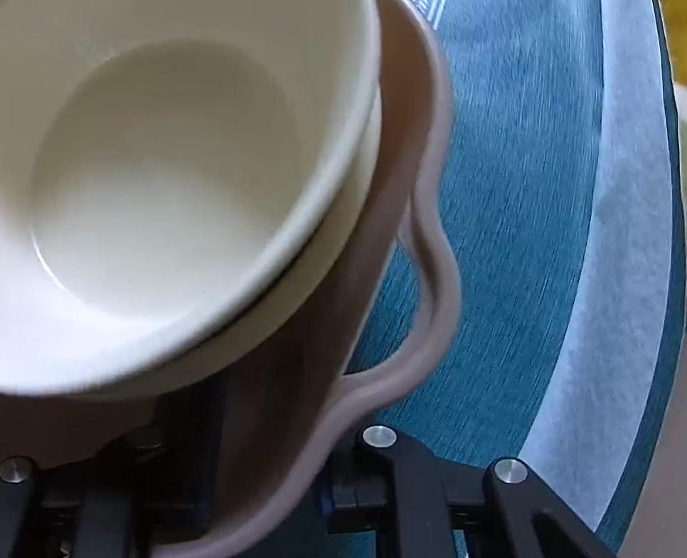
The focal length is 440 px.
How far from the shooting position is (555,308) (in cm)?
12.7

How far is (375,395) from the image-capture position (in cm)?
7.9

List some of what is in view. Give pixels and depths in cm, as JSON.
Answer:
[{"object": "tan wavy-edged plate", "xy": [427, 254], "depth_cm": 8.3}, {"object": "blue cloth", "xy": [528, 111], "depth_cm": 14.0}]

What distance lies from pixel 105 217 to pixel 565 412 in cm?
14.0

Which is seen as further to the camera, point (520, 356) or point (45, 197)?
point (520, 356)

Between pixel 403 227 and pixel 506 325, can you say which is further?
pixel 506 325

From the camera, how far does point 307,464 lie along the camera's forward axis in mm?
76

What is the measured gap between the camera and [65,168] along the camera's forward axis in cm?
10.0

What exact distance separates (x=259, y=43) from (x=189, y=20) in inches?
0.90

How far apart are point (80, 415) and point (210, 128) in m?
0.083

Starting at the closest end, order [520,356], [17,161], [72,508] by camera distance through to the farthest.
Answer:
[72,508]
[17,161]
[520,356]

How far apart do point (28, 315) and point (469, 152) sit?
5.39 inches

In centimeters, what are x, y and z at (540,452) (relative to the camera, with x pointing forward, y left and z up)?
(11.6, -6.1, -5.2)

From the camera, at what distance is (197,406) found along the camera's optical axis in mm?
84

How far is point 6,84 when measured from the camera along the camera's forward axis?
83 millimetres

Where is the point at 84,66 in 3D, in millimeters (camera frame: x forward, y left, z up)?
(101, 74, 63)

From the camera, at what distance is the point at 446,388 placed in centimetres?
12.4

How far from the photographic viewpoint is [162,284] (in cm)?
9.8
